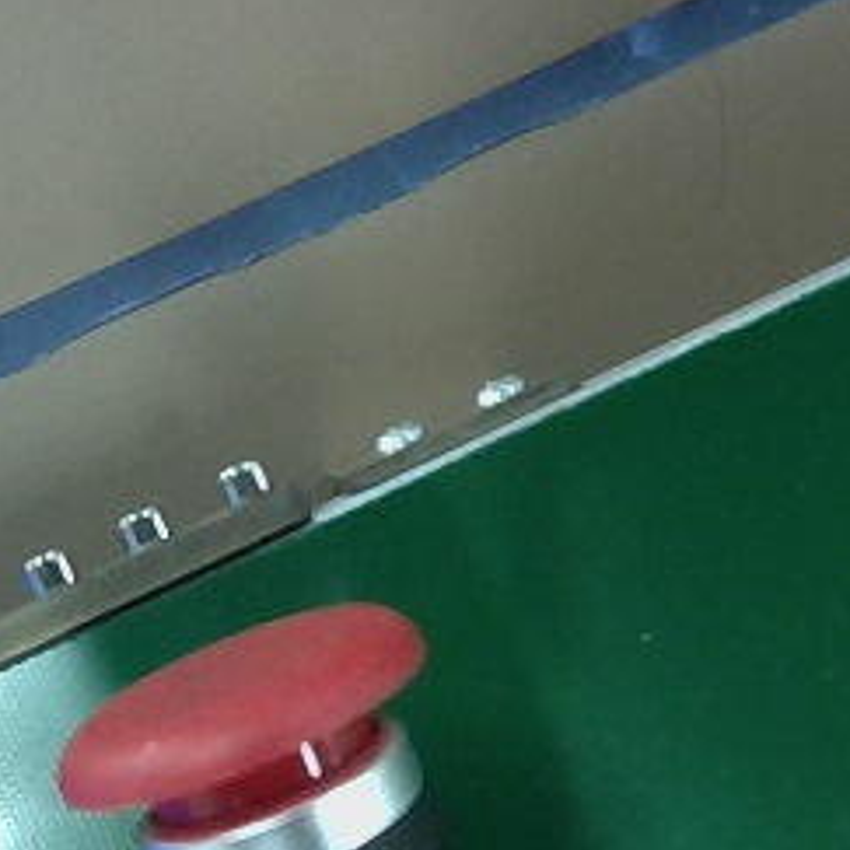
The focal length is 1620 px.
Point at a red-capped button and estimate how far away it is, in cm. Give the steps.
Location: (239, 732)
Opposite edges: (63, 795), (426, 656)
Span in the image = sqrt((426 - 63)^2 + (795 - 656)^2) = 389 px
Physical span ≈ 3.8 cm
Depth = focal length * physical span / span in the image = 1620 * 3.8 / 389 = 15.8 cm
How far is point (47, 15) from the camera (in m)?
0.273
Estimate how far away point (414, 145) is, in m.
0.274
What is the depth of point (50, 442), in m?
0.276
